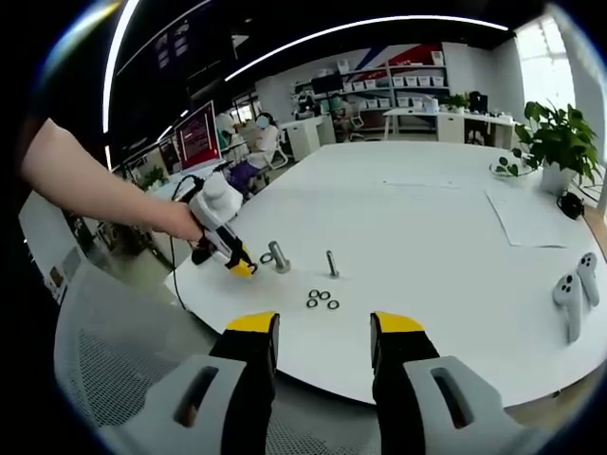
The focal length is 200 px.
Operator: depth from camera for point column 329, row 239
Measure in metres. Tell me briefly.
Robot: 0.449 metres, roughly.
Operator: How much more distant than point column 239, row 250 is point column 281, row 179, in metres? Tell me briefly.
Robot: By about 0.508 metres.
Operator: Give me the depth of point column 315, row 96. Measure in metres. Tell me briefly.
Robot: Around 3.959 metres.
